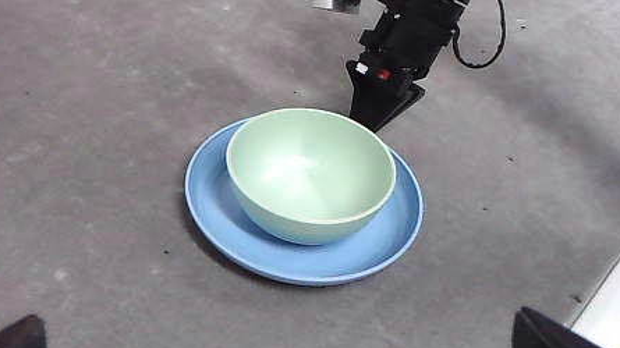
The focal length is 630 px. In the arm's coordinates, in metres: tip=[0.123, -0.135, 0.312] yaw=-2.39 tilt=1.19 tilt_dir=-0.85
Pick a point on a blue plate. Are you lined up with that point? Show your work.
Blue plate: pixel (344, 261)
Where the gripper would land if lowered straight down: below the image
Error right in the image ≈ 0.067 m
Error up in the image ≈ 0.256 m
Image right, in the arm's axes = (cos(yaw), sin(yaw)) = (cos(-2.39), sin(-2.39)) = (-0.731, -0.683)
Image up, in the arm's axes = (-sin(yaw), cos(yaw)) = (0.683, -0.731)
Move = error right × image right + error up × image up = 0.067 × (-0.731, -0.683) + 0.256 × (0.683, -0.731) = (0.126, -0.233) m
Target = tip + move = (0.123, -0.135) + (0.126, -0.233) = (0.249, -0.368) m
Length of the move = √(0.126² + (-0.233)²) = 0.265 m
Lined up (within 0.02 m)? 0.265 ≥ 0.02, so no
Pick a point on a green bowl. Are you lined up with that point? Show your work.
Green bowl: pixel (314, 176)
Where the gripper would land if lowered straight down: below the image
Error right in the image ≈ 0.045 m
Error up in the image ≈ 0.345 m
Image right, in the arm's axes = (cos(yaw), sin(yaw)) = (cos(-2.39), sin(-2.39)) = (-0.731, -0.683)
Image up, in the arm's axes = (-sin(yaw), cos(yaw)) = (0.683, -0.731)
Move = error right × image right + error up × image up = 0.045 × (-0.731, -0.683) + 0.345 × (0.683, -0.731) = (0.203, -0.283) m
Target = tip + move = (0.123, -0.135) + (0.203, -0.283) = (0.326, -0.418) m
Length of the move = √(0.203² + (-0.283)²) = 0.348 m
Lined up (within 0.02 m)? 0.348 ≥ 0.02, so no
